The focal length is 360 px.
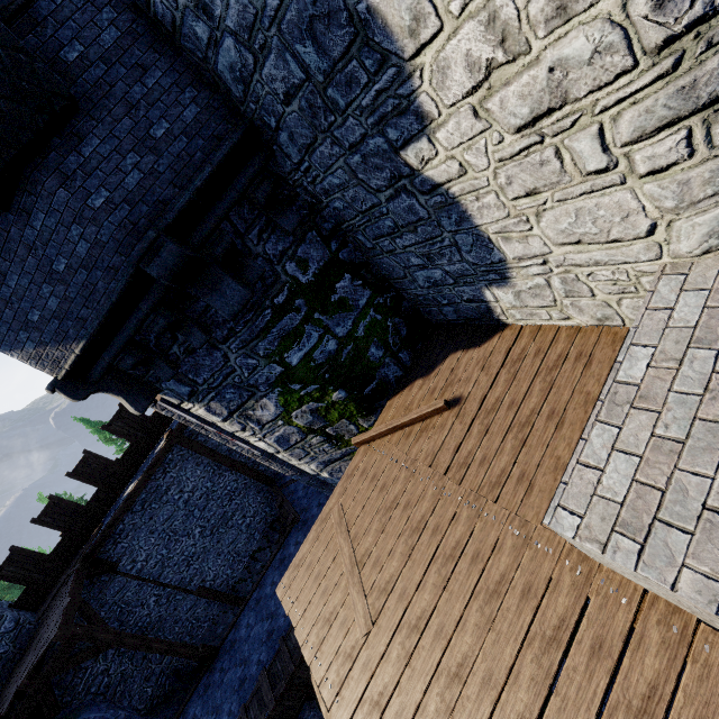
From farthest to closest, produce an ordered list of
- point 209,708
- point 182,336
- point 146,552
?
point 146,552, point 209,708, point 182,336

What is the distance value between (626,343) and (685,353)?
42 centimetres

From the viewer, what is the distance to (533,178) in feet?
10.5

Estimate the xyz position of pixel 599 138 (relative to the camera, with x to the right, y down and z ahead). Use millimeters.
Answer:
(1760, -1620, 2639)

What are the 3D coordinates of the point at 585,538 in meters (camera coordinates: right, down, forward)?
(1.59, 1.26, 2.53)

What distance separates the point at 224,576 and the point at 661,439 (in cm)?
1795

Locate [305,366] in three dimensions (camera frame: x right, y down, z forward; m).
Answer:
(-0.94, 0.13, 6.18)

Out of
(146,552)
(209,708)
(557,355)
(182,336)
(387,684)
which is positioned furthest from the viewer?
(146,552)

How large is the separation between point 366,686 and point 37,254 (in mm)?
6361

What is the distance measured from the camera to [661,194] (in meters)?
2.75

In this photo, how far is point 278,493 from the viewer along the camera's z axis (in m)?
15.5

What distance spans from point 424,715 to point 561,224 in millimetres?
4953

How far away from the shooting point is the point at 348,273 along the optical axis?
620cm

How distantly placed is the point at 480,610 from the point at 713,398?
285cm

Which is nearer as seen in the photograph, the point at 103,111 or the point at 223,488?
the point at 103,111

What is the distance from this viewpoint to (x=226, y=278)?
4887 millimetres

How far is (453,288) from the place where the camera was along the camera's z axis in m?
5.61

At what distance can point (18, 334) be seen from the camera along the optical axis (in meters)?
5.16

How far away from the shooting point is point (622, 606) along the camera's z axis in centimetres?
293

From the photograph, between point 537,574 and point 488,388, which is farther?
point 488,388

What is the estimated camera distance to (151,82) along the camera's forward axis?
13.6 feet

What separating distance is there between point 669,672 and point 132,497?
15.7 meters

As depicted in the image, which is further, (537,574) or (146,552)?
(146,552)
